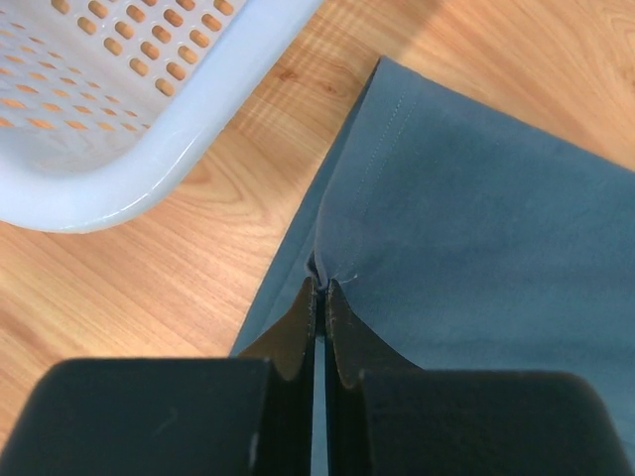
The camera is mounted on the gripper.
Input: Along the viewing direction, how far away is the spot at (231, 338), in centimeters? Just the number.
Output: 19.7
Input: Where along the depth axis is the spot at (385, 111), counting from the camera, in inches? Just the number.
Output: 7.4
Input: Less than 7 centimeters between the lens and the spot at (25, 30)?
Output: No
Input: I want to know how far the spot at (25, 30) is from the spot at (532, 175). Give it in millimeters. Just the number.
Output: 243
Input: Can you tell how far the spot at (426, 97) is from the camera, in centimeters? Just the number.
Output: 18.8
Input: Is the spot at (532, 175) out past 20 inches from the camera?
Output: No
